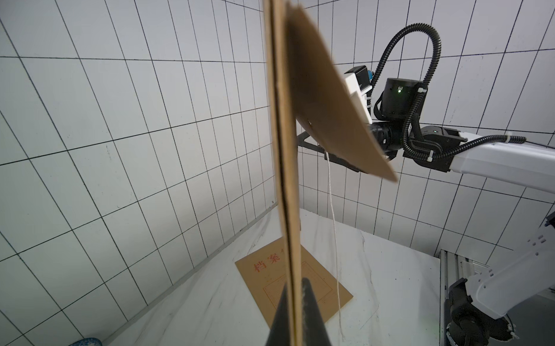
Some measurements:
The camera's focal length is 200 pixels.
Question: How far away does the spot at pixel column 189, row 44 sit from the point where this was shot?
Answer: ~22.8 inches

Question: I'm trying to figure out if the spot at pixel column 524, row 108 or the spot at pixel column 490, row 201 is closer to the camera. Which?
Answer: the spot at pixel column 524, row 108

Question: Tell me if the spot at pixel column 519, row 37 is farther away than the spot at pixel column 480, row 190.
Answer: no

